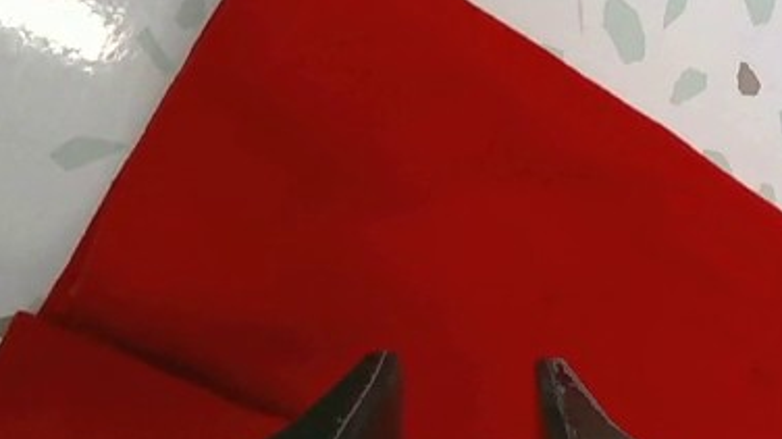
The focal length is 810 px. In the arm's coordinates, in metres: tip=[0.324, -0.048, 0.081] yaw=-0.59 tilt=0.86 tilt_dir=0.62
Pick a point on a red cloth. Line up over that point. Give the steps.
Red cloth: at (365, 169)
Going straight down, the gripper lands at: (375, 319)
Offset right in the picture ≈ -0.003 m
Offset up in the picture ≈ 0.039 m
Picture right, in the arm's axes = (cos(yaw), sin(yaw)) = (cos(-0.59), sin(-0.59)) = (0.831, -0.556)
Picture up, in the arm's axes = (-sin(yaw), cos(yaw)) = (0.556, 0.831)
Move = offset right × picture right + offset up × picture up = -0.003 × (0.831, -0.556) + 0.039 × (0.556, 0.831) = (0.019, 0.034) m
Goal = tip + move = (0.324, -0.048) + (0.019, 0.034) = (0.343, -0.014) m
Distance to move = √(0.019² + 0.034²) = 0.039 m
Lined up before moving (within 0.02 m)? 0.039 ≥ 0.02, so no
